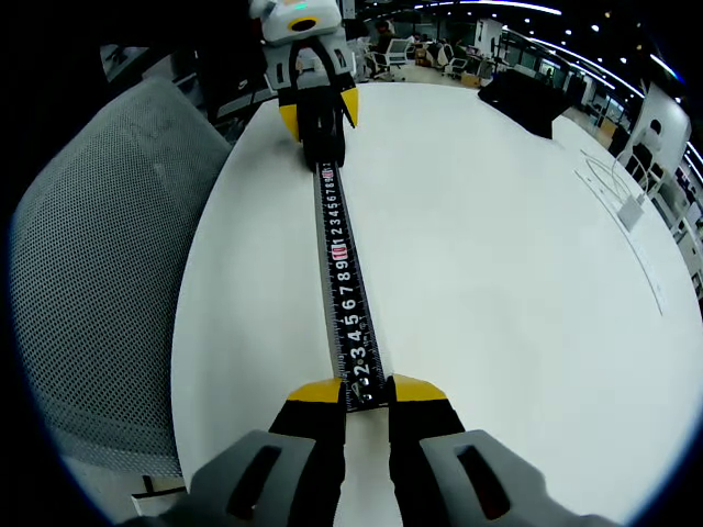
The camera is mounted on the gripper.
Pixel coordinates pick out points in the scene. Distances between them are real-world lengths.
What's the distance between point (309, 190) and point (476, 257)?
16.8 cm
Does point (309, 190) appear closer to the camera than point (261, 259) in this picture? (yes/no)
no
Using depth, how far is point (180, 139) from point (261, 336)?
29.6 cm
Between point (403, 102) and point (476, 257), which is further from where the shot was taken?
point (403, 102)
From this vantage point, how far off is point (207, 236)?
19.6 cm
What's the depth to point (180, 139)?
21.1 cm
